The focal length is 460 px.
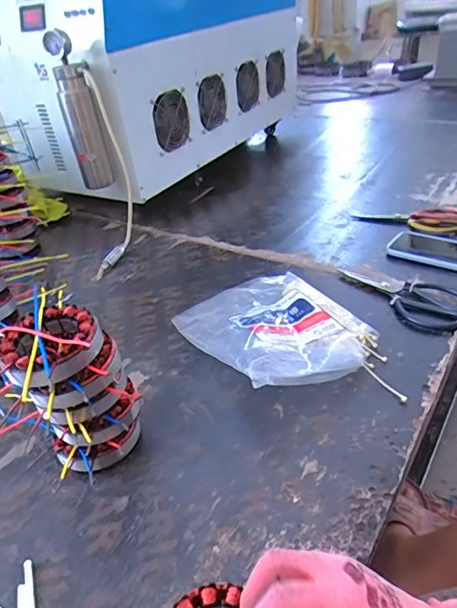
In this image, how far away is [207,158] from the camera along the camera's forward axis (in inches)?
42.73

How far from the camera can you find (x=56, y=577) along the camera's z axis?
0.385m

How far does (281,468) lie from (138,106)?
0.725m

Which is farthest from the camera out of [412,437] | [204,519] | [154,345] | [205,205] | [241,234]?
[205,205]

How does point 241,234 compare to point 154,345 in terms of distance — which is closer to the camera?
point 154,345

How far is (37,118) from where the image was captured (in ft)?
3.175

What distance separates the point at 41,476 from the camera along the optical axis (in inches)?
18.54

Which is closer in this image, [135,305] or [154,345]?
[154,345]

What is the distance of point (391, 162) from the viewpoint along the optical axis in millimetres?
1096

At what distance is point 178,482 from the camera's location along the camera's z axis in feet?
1.480

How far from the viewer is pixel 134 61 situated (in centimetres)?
83.7

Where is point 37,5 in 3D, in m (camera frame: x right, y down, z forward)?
(-0.347, -0.542, 0.842)

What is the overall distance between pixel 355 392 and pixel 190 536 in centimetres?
23.5

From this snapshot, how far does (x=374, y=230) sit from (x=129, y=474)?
61.2cm

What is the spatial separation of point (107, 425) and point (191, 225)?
21.97 inches

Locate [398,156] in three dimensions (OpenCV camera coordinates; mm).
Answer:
(417, -362, 1131)

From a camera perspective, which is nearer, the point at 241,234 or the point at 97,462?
the point at 97,462

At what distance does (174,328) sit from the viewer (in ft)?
2.162

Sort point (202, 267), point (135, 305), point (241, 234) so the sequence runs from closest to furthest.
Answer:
point (135, 305)
point (202, 267)
point (241, 234)

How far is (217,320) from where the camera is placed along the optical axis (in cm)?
64.1

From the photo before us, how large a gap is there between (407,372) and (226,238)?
446 mm

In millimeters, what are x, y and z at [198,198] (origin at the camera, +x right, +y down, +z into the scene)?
(-69, -244, 1068)

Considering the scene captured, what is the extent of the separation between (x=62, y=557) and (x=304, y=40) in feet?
8.609
